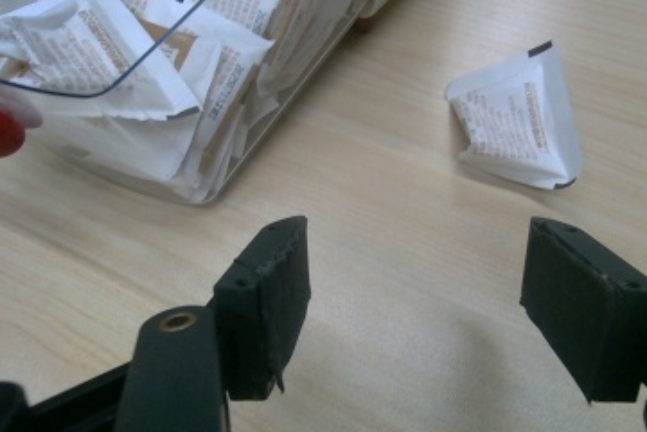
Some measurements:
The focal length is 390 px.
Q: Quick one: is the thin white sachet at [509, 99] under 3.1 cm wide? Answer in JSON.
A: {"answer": false}
